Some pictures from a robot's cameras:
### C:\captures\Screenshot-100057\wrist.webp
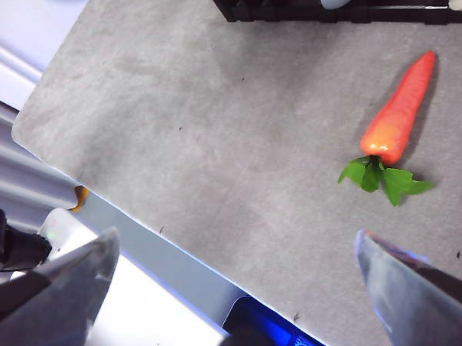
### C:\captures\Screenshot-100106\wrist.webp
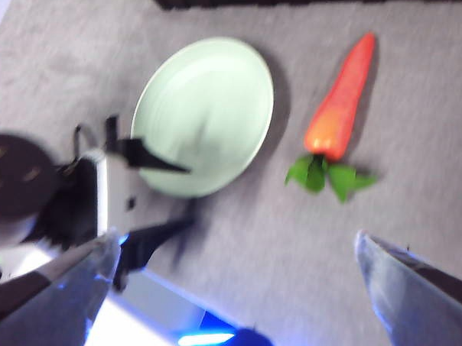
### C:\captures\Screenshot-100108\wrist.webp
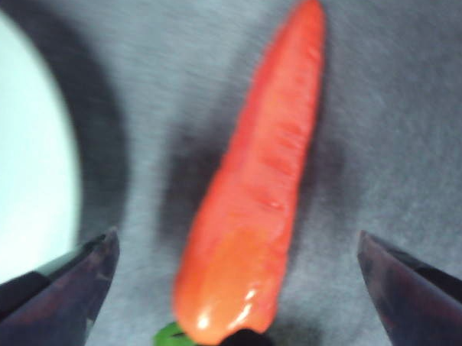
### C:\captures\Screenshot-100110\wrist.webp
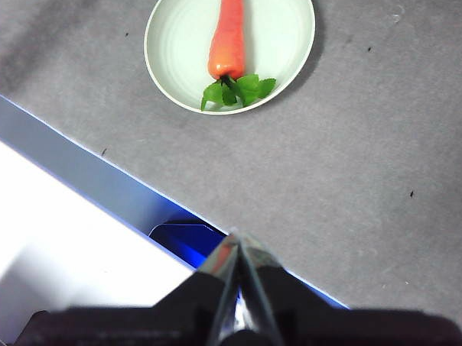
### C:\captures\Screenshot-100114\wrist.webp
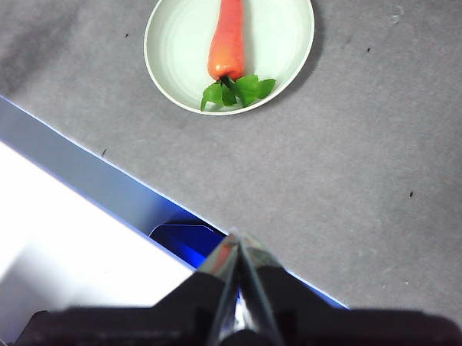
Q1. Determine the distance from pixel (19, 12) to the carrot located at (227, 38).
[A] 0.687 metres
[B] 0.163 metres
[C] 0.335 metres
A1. C

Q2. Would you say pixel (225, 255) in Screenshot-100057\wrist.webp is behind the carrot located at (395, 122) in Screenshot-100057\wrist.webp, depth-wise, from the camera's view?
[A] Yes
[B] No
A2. A

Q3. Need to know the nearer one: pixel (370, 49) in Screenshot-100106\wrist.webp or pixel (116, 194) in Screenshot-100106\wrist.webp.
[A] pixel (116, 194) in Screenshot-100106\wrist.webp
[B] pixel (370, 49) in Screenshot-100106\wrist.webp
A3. A

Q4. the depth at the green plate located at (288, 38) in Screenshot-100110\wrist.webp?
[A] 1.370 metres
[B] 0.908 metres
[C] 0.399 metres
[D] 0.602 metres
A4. C

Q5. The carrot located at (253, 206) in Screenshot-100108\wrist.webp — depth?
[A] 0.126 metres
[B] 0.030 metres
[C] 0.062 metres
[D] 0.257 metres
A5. A

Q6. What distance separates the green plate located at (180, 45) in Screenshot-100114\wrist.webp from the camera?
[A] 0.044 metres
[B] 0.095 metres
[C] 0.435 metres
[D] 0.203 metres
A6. C

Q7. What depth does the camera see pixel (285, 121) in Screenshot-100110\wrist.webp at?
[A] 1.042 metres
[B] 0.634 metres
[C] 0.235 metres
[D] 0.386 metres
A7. D

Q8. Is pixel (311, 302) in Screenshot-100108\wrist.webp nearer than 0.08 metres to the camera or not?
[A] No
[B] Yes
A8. A

